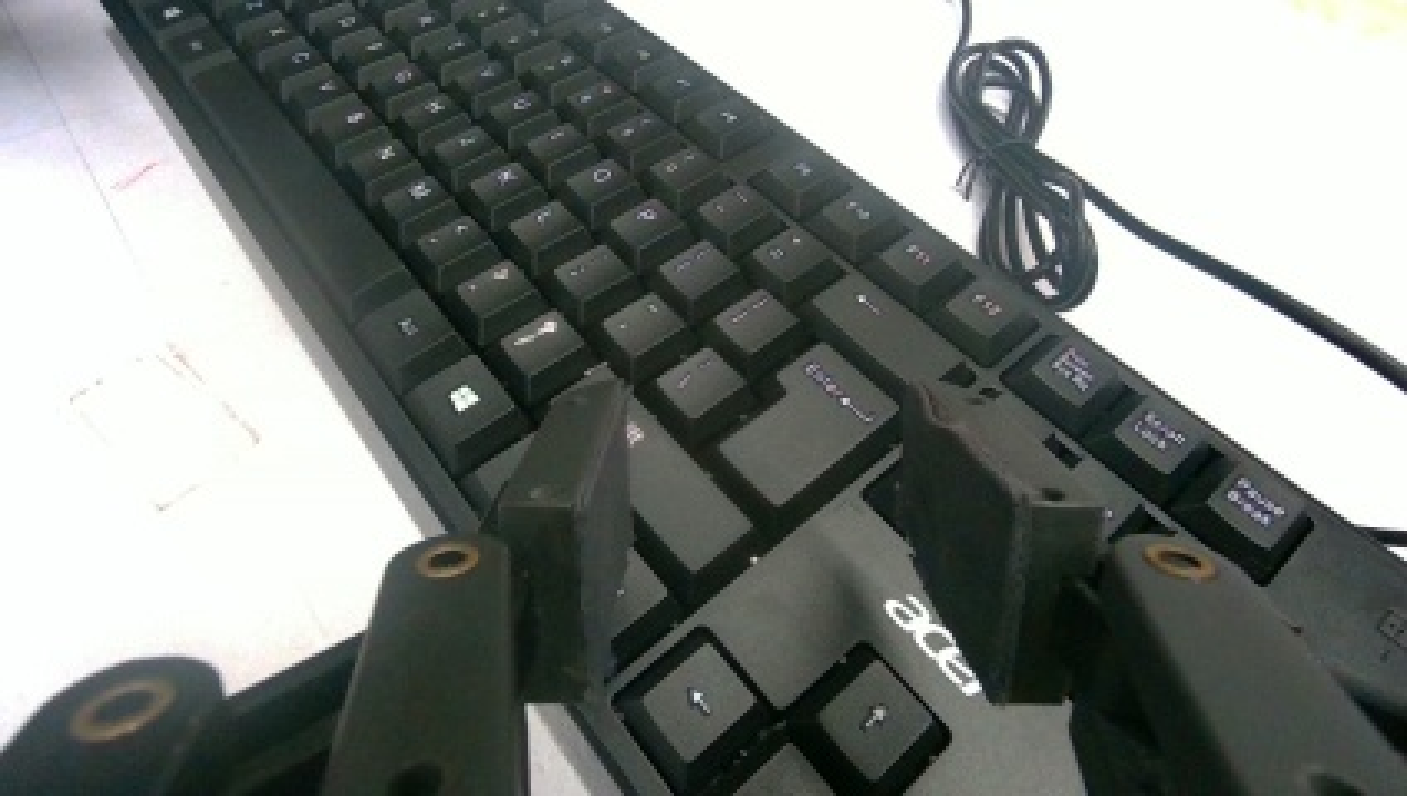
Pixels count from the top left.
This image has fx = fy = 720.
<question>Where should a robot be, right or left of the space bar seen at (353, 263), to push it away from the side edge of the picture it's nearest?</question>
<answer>left</answer>
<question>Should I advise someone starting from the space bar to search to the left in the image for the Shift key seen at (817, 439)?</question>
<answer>no</answer>
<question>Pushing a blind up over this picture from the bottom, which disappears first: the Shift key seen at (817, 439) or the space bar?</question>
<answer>the Shift key</answer>
